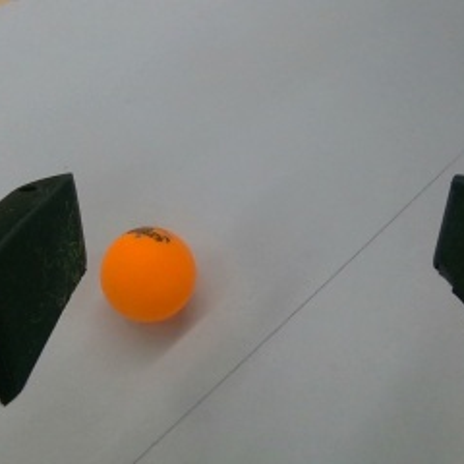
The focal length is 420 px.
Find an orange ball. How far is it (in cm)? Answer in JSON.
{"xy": [147, 269], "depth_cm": 16.1}
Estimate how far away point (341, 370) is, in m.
0.183
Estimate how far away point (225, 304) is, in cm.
19.5
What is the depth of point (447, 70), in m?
0.297
